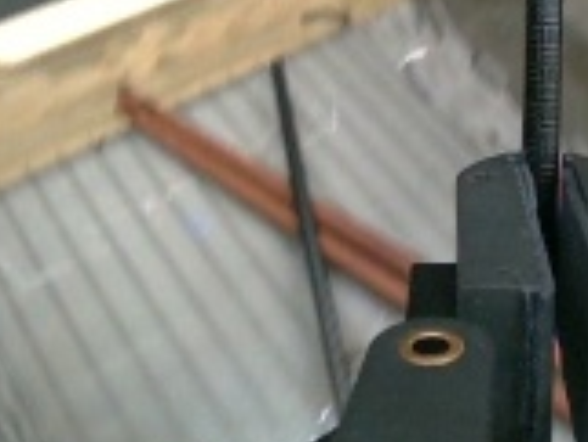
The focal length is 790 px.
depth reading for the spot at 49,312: 0.242m
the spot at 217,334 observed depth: 0.233m
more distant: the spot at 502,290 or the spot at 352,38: the spot at 352,38
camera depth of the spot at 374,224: 0.246m
